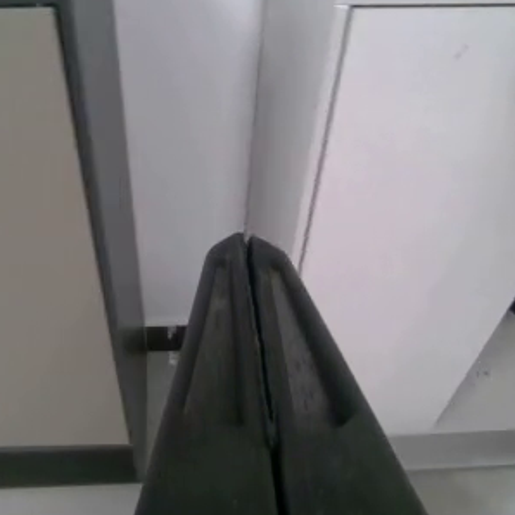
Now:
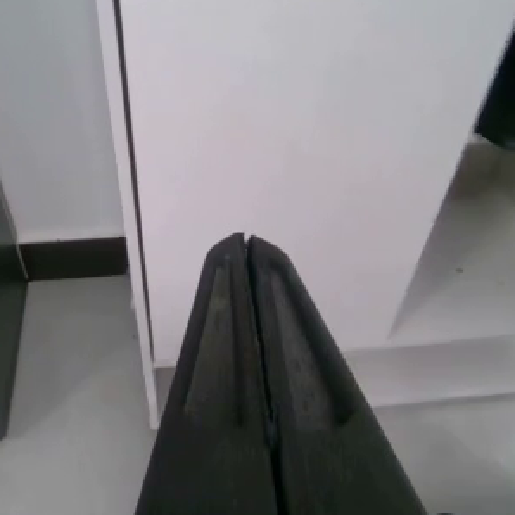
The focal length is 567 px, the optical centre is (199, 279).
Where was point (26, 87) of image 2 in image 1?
[175, 228]
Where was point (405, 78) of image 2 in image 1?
[460, 299]
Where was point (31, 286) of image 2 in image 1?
[150, 355]
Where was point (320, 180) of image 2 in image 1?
[399, 345]
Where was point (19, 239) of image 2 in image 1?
[147, 321]
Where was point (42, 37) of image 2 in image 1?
[193, 199]
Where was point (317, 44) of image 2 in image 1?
[409, 286]
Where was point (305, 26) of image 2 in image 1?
[403, 279]
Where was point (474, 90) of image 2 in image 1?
[503, 304]
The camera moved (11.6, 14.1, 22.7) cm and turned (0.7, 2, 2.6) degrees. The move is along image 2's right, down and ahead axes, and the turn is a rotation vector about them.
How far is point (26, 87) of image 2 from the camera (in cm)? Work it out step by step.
In image 1: (175, 228)
Lens distortion: small
Corrected for the turn = (175, 228) rotated by (-0.7, -2, -2.6) degrees = (153, 236)
Parallax in y = 236 - 87 = 149 px
Pixels from centre = 236 - 279 = -43 px
Depth = (focal length · move down - pixels from centre · move ahead) / parallax = (567 · 14.1 - (-43) · 22.7) / 149 = (7994.7 - (-976.1)) / 149 = 8970.8 / 149 = 60.2 cm
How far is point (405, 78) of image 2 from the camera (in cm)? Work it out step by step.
In image 1: (460, 299)
Lens distortion: small
Corrected for the turn = (460, 299) rotated by (-0.7, -2, -2.6) degrees = (437, 294)
Parallax in y = 294 - 78 = 216 px
Pixels from centre = 294 - 279 = 15 px
Depth = (focal length · move down - pixels from centre · move ahead) / parallax = (567 · 14.1 - 15 · 22.7) / 216 = (7994.7 - 340.5) / 216 = 7654.2 / 216 = 35.4 cm
